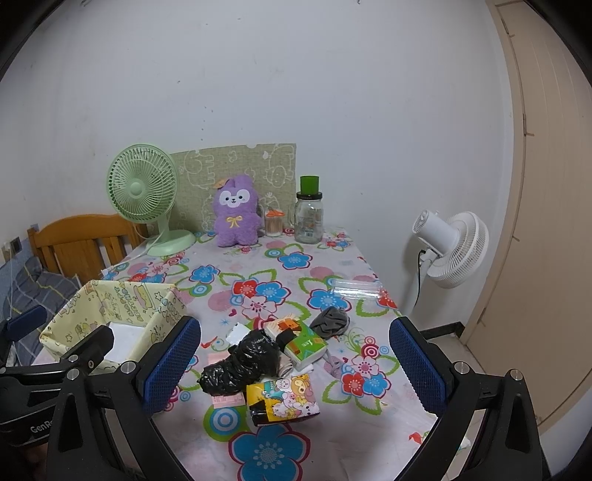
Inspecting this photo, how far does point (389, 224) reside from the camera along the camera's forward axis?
79.1 cm

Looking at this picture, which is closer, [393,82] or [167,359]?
[167,359]

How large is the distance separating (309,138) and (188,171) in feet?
1.34

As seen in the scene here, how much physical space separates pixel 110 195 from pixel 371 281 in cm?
69.6

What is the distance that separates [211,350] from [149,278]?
0.30 m

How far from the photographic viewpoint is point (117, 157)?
41.2 centimetres

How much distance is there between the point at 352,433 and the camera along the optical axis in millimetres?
186

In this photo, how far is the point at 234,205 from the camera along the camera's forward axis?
619 mm

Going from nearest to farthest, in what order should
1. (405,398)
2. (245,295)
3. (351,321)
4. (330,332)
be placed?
(405,398), (330,332), (351,321), (245,295)

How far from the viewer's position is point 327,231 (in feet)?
2.42

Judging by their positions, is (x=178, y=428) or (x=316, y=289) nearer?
(x=178, y=428)

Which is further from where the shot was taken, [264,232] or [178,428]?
[264,232]

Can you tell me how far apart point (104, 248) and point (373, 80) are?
1214mm

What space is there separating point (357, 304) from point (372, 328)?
6.4 cm

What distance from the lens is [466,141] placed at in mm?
647

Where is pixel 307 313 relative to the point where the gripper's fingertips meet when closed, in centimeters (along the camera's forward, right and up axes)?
(25.0, 2.2, -6.6)

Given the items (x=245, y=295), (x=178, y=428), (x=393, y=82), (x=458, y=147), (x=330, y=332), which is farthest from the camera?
(x=458, y=147)

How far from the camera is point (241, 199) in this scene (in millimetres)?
629

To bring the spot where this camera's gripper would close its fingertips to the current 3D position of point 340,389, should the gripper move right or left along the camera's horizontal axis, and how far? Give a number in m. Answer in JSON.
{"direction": "right", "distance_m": 0.057}

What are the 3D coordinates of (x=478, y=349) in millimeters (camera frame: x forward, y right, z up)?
(916, 1079, -561)

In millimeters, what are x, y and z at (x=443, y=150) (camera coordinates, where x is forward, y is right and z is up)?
(670, 573, 393)

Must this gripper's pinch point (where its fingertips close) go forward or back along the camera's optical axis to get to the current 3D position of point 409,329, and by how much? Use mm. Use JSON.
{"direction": "back", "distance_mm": 37}

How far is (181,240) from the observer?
63.1 centimetres

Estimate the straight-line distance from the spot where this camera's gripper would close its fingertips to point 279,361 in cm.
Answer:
13.1

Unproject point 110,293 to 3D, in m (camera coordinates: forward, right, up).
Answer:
(0.281, -0.303, -0.065)

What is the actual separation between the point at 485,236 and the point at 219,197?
2.751 ft

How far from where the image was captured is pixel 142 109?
537 mm
